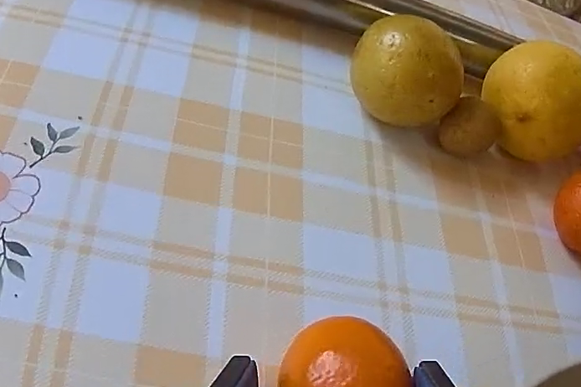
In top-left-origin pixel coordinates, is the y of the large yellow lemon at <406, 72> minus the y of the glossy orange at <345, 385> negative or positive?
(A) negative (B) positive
A
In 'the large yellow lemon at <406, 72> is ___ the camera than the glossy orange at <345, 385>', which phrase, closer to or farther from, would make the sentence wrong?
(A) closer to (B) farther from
A
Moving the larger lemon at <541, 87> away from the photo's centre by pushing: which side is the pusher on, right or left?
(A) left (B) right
A
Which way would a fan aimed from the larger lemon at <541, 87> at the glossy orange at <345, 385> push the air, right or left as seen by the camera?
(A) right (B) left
B
